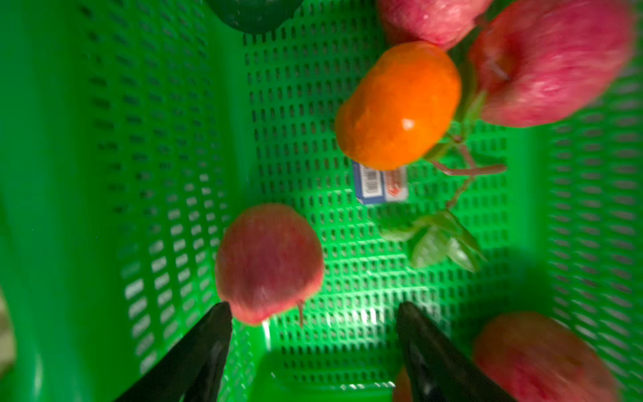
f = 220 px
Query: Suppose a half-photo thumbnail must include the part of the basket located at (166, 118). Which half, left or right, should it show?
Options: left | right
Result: left
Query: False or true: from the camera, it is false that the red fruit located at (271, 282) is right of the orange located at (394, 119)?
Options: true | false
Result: true
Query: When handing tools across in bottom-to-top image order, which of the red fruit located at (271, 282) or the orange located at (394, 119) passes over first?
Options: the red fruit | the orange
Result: the red fruit
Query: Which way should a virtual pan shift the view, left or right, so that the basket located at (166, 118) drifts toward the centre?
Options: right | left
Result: left
